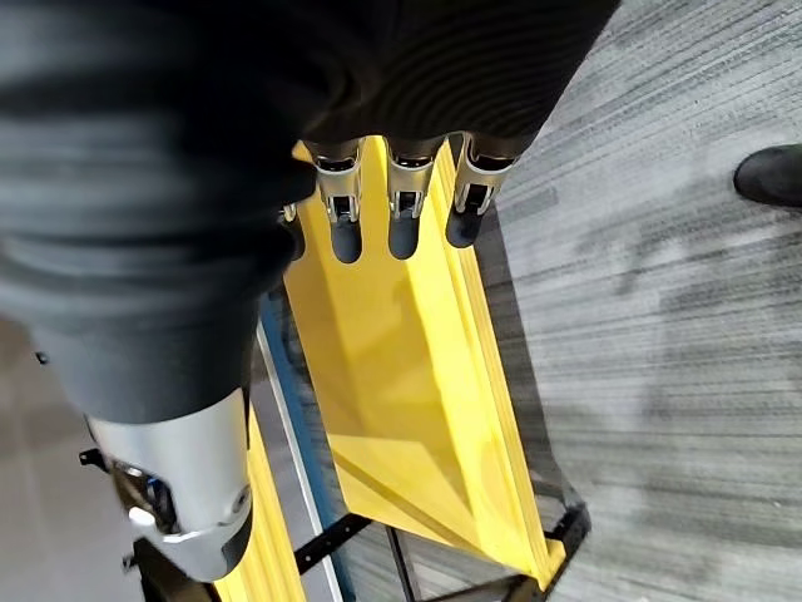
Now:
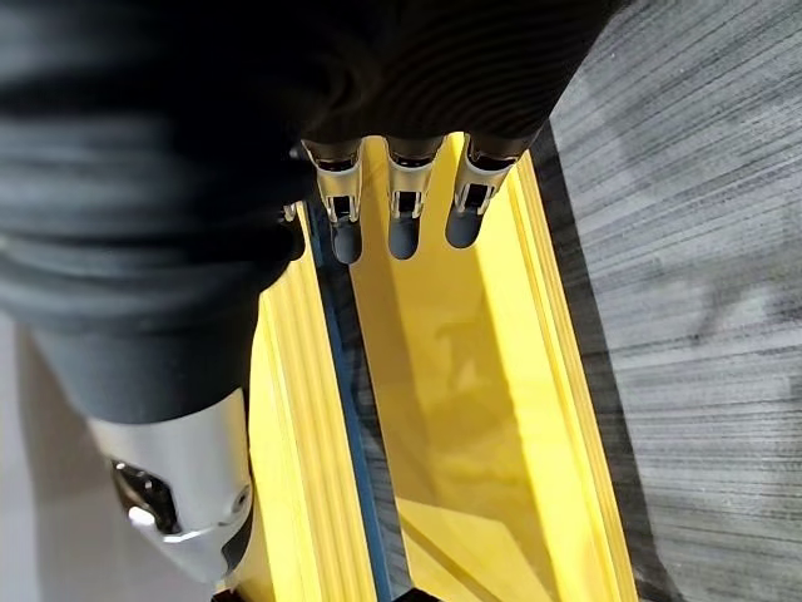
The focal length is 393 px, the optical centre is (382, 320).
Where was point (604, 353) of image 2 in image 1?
[509, 282]
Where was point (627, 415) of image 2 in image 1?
[528, 338]
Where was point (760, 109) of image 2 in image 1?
[644, 35]
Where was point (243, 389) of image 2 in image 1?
on the gripper
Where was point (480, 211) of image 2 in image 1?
on the gripper
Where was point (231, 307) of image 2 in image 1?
on the gripper
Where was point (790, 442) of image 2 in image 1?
[658, 349]
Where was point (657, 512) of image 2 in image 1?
[552, 420]
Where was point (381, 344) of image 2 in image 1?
[303, 287]
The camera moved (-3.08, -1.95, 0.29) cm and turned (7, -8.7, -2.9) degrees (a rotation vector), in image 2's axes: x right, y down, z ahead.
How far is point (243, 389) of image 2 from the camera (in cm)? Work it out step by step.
In image 1: it moves with the camera, so can't triangulate
Depth by eye ≈ 7.1 cm
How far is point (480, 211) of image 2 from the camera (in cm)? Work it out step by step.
In image 1: it moves with the camera, so can't triangulate
Depth by eye ≈ 15.1 cm
